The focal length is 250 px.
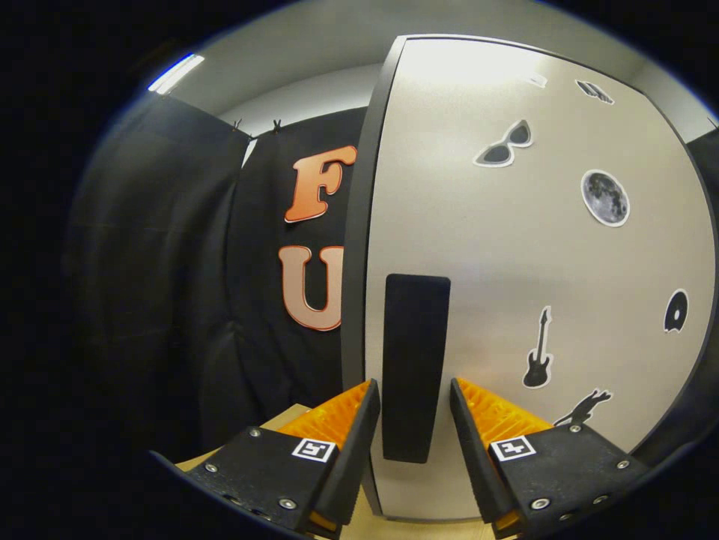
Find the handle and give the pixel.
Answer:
(415, 360)

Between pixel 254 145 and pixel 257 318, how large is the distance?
94.1 centimetres

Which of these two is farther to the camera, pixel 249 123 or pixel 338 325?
pixel 249 123

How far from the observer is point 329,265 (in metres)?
0.811

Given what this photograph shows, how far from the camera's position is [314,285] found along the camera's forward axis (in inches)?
33.03

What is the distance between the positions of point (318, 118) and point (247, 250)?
736 millimetres

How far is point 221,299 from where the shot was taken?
90.6 cm

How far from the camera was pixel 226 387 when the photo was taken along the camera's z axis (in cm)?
83.1

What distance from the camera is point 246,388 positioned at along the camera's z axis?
89.8cm

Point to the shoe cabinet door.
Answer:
(527, 247)

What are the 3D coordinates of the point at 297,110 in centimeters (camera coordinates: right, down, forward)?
(-38.3, -93.4, 99.0)

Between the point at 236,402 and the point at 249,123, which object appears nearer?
the point at 236,402

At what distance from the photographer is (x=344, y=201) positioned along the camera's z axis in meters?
0.809

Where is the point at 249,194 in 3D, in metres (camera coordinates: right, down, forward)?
(-0.500, -0.374, 0.965)

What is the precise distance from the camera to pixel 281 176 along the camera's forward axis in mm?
935

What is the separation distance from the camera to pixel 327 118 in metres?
0.901

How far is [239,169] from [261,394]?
116.3 centimetres

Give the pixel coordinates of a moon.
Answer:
(605, 197)

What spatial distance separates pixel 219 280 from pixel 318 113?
95.5 cm

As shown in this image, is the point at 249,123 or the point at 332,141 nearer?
the point at 332,141

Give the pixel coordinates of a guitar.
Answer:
[538, 349]
